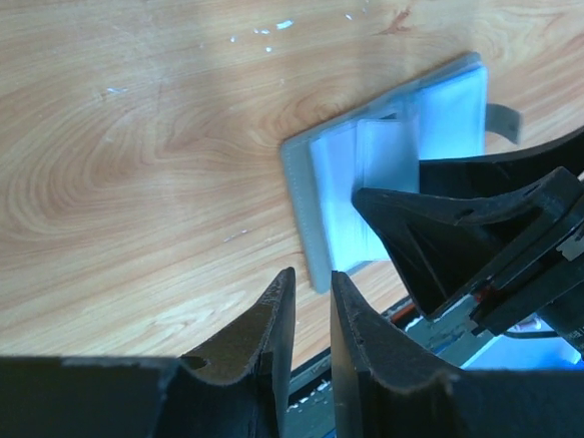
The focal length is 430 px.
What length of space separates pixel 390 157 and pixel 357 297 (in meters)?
0.15

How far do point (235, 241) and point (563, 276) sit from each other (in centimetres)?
14.7

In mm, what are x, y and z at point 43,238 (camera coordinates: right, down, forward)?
(-95, 7, 170)

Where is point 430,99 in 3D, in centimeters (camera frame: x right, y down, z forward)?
(8.3, -7.2, 25.7)

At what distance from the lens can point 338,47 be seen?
217mm

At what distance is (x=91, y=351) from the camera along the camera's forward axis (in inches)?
7.83

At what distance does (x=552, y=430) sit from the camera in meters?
0.03

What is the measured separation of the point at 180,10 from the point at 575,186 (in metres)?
0.16

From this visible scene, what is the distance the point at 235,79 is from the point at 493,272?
0.14 metres

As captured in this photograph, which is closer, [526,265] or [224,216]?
[526,265]

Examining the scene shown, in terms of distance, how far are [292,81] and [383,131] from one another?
0.06m

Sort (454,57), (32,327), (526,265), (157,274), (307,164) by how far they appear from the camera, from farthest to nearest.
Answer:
1. (454,57)
2. (307,164)
3. (157,274)
4. (32,327)
5. (526,265)

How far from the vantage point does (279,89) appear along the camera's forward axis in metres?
0.21

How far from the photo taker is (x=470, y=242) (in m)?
0.18

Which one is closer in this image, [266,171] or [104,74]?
[104,74]

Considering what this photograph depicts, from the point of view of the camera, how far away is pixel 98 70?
0.16 m

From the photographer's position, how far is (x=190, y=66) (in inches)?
7.04

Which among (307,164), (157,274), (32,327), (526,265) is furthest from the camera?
(307,164)

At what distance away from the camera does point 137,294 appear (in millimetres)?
202

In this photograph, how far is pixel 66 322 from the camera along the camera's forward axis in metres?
0.19

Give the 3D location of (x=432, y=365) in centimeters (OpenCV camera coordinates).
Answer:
(2.4, 2.5, 7.3)

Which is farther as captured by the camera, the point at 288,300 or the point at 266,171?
the point at 266,171

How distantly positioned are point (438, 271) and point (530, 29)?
0.22 metres
